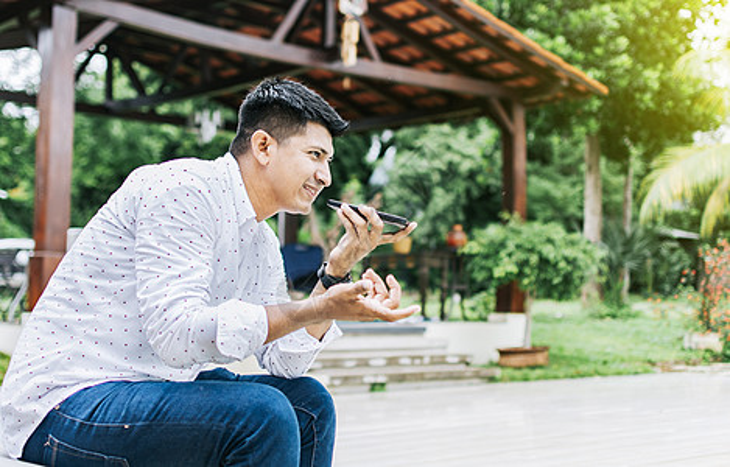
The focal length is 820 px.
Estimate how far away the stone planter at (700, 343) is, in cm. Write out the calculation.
Edge pixels: (682, 339), (722, 342)
True size ≈ 39.1 cm
Size in pixels = √((722 − 682)² + (342 − 339)²) = 40 px
Distance from the camera = focal length × true size ÷ size in pixels = 820 × 39.1 ÷ 40 = 801.5 cm
